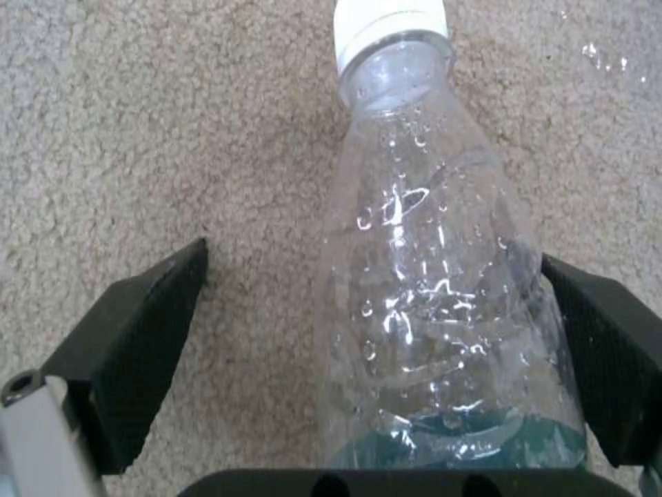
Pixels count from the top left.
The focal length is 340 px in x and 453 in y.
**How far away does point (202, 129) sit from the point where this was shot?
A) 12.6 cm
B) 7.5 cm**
A) 12.6 cm

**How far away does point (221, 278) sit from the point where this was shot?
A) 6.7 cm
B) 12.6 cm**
B) 12.6 cm

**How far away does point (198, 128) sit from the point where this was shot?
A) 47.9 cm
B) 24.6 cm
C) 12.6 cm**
C) 12.6 cm

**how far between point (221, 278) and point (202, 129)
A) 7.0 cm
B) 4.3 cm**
B) 4.3 cm

